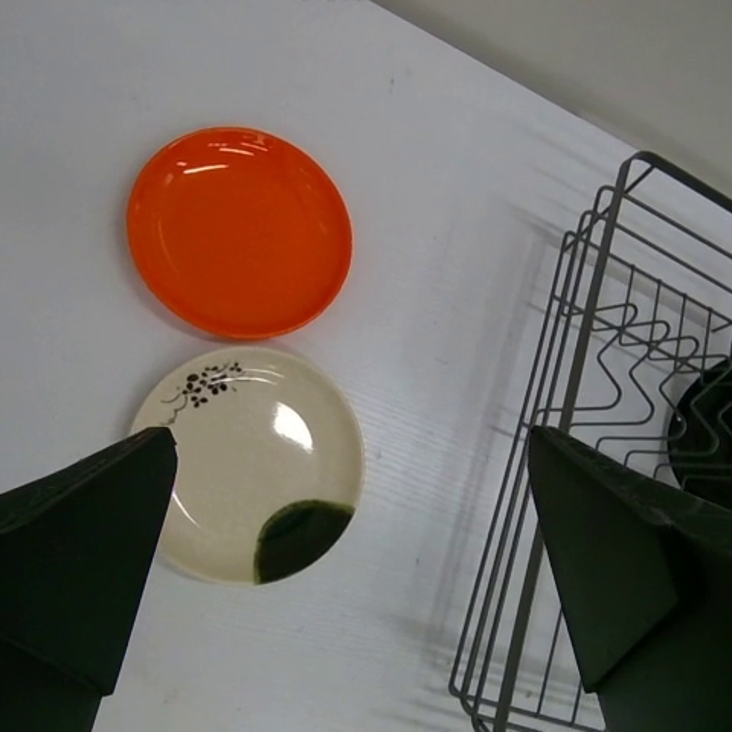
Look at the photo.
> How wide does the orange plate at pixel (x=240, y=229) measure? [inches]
Around 5.9 in, I'd say.
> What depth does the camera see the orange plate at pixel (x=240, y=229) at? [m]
0.415 m or so.
